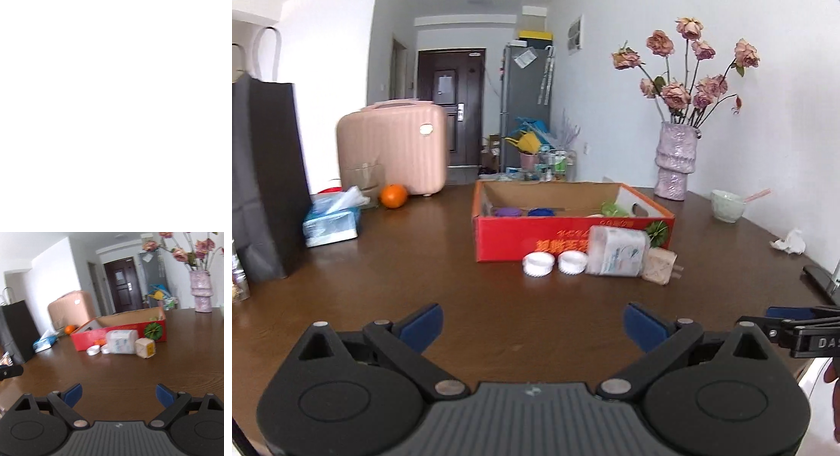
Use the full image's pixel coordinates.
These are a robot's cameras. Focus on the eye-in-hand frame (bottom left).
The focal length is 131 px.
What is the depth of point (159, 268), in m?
2.505
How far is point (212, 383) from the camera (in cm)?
19.6
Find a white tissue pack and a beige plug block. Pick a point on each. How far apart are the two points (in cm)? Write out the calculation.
White tissue pack: at (122, 341), depth ~ 34.6 cm
Beige plug block: at (145, 348), depth ~ 31.2 cm
Gap across the image ~ 5.8 cm
Depth gap = 34.6 - 31.2 = 3.4 cm
Straight-line distance = sqrt(gap across the image**2 + depth gap**2) = sqrt(5.8**2 + 3.4**2) = 6.7 cm
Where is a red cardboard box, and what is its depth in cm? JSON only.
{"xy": [91, 338], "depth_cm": 43.2}
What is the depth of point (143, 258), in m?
2.445
